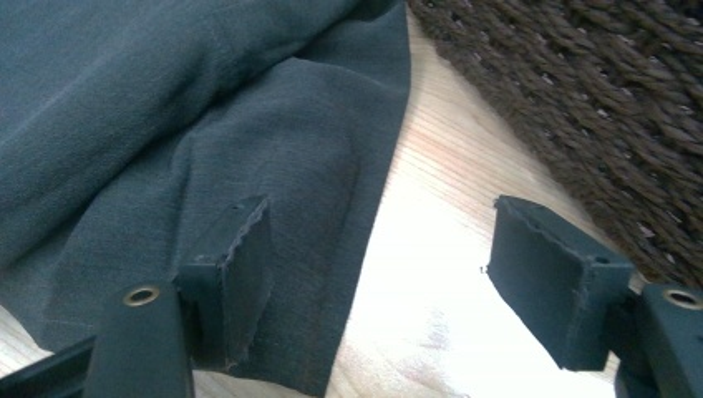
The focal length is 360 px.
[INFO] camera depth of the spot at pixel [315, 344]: 12.7 cm
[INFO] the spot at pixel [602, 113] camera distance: 13.1 cm
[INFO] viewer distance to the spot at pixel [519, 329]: 13.6 cm
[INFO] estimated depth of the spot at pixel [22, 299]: 12.7 cm
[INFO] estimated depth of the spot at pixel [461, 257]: 14.8 cm
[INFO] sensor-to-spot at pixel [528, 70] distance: 15.2 cm
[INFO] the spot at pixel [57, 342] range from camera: 11.6 cm
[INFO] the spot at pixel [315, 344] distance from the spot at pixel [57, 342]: 8.4 cm
